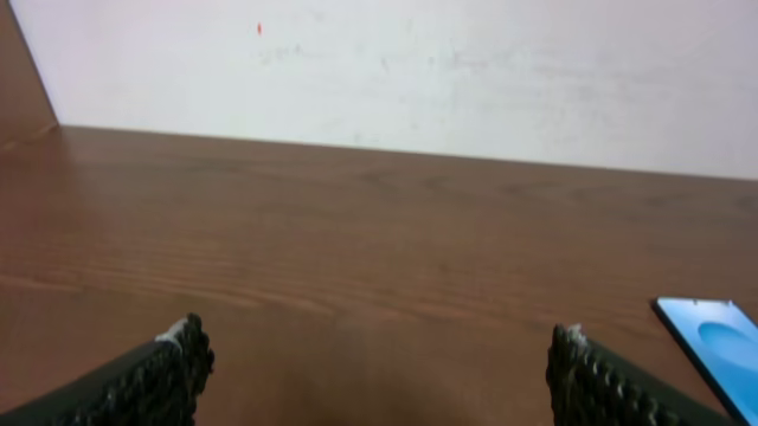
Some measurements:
Is the separation between the phone and the tool tip below 30 cm? Reply YES or NO.
Answer:
NO
